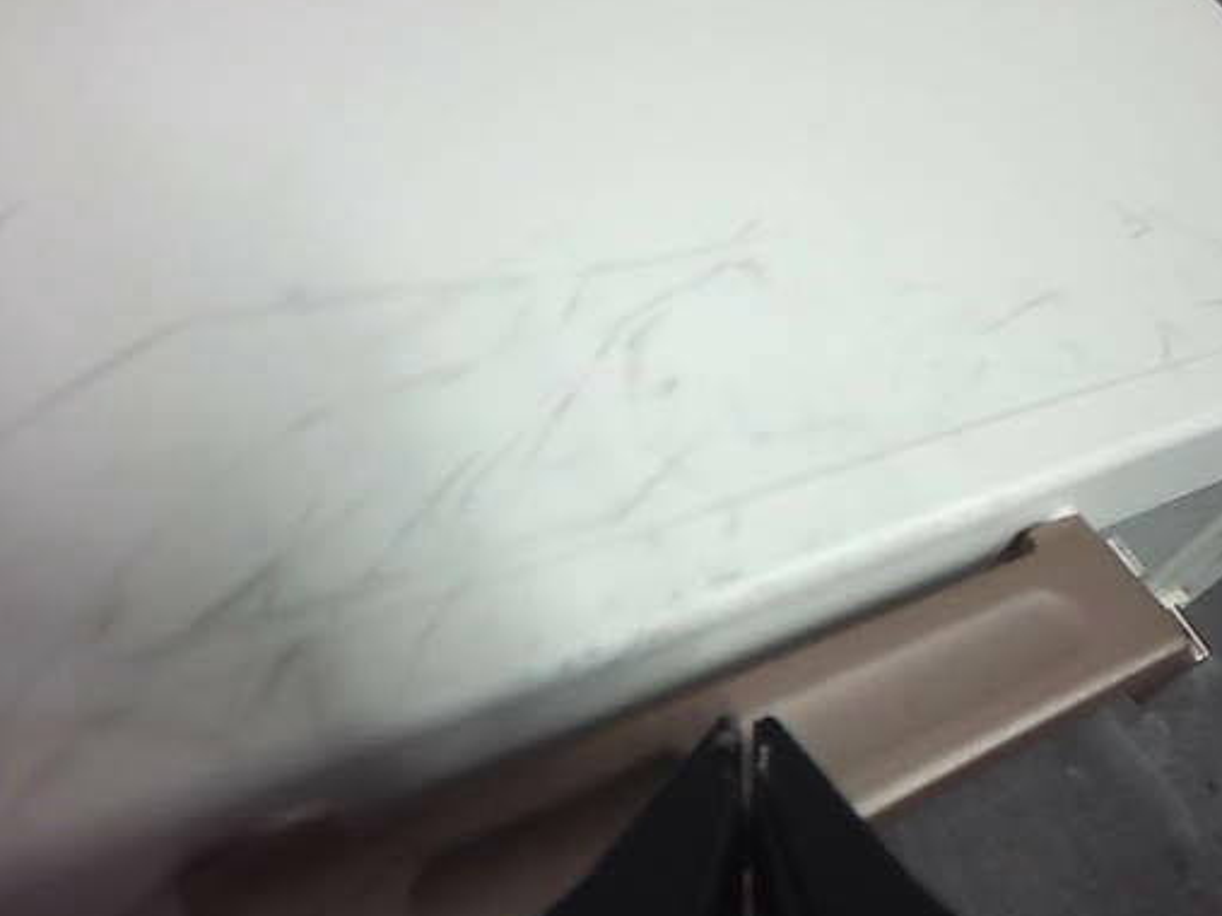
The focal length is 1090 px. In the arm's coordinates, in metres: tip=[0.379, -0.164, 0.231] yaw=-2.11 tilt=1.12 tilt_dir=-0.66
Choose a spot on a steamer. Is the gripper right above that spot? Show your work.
Steamer: at (565, 321)
Where the gripper would land: (757, 753)
Error right in the picture ≈ -0.030 m
Error up in the picture ≈ 0.056 m
Picture right, in the arm's axes = (cos(yaw), sin(yaw)) = (cos(-2.11), sin(-2.11)) = (-0.513, -0.858)
Picture up, in the arm's axes = (-sin(yaw), cos(yaw)) = (0.858, -0.513)
Move = error right × picture right + error up × picture up = -0.030 × (-0.513, -0.858) + 0.056 × (0.858, -0.513) = (0.063, -0.003) m
Target = tip + move = (0.379, -0.164) + (0.063, -0.003) = (0.442, -0.167) m
Length of the move = √(0.063² + (-0.003)²) = 0.063 m
Lined up (within 0.02 m)? 0.063 ≥ 0.02, so no
